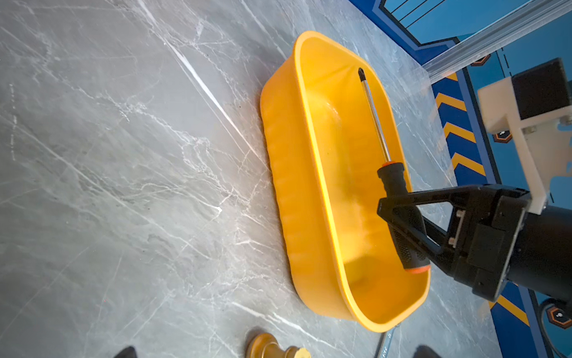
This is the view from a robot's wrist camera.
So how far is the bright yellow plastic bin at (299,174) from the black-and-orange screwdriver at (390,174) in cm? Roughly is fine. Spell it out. Ten centimetres.
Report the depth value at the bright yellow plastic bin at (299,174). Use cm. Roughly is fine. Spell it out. Twenty-three centimetres.
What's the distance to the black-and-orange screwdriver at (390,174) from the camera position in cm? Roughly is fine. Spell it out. Twenty-seven centimetres.
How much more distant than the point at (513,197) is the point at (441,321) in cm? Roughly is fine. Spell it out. Twenty-four centimetres.
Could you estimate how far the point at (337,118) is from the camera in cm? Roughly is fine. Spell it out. Thirty-seven centimetres.
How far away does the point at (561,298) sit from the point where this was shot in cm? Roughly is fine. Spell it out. Eighteen centimetres.
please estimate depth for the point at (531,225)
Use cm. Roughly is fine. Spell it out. Twenty centimetres.
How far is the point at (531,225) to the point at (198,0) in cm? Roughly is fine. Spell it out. Thirty-one centimetres.
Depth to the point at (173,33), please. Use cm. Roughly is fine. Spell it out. Twenty-three centimetres.
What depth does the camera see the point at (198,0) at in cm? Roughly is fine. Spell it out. Twenty-six centimetres.
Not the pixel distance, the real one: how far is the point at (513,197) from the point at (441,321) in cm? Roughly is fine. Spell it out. Thirty-two centimetres.
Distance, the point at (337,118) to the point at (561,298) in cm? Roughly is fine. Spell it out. Twenty-six centimetres.
